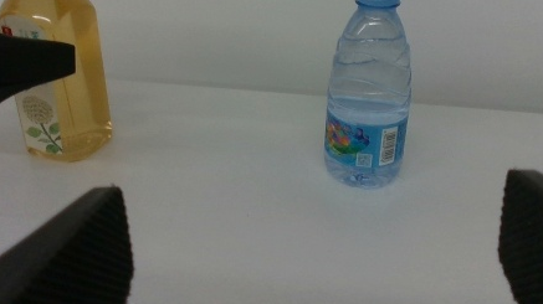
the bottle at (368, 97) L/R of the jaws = Right.
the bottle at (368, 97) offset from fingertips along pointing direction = 0.308 metres.
